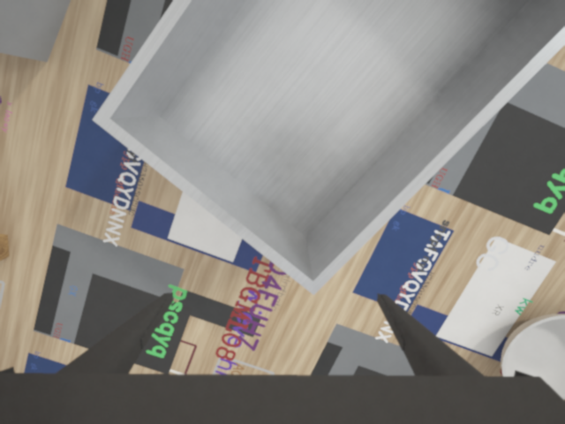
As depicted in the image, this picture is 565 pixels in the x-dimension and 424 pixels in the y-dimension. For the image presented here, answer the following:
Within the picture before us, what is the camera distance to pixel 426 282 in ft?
1.010

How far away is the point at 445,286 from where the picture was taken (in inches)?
12.17

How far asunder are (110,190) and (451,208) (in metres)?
0.284

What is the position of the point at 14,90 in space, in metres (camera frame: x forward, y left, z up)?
(0.266, 0.206, 0.093)

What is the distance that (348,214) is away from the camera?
0.815 ft

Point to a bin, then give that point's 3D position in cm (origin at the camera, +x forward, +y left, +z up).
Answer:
(320, 109), at (26.4, -2.9, 7.9)

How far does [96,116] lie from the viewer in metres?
0.191

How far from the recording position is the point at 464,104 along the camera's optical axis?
8.34 inches

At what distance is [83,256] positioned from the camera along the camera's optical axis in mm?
304

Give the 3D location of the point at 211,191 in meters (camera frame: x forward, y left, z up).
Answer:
(0.216, 0.044, 0.013)

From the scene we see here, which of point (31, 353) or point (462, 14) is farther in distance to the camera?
point (31, 353)

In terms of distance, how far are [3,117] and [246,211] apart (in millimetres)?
212

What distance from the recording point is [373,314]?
0.318 metres

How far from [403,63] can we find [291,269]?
17.2cm

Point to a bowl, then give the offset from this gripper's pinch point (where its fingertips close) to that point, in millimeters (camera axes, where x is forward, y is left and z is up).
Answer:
(538, 351), offset (168, -242, -92)

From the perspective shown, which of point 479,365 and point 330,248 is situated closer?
point 330,248

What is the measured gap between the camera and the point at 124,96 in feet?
0.617

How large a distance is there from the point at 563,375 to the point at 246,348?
0.971 feet

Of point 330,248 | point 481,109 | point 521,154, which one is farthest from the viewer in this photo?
point 521,154
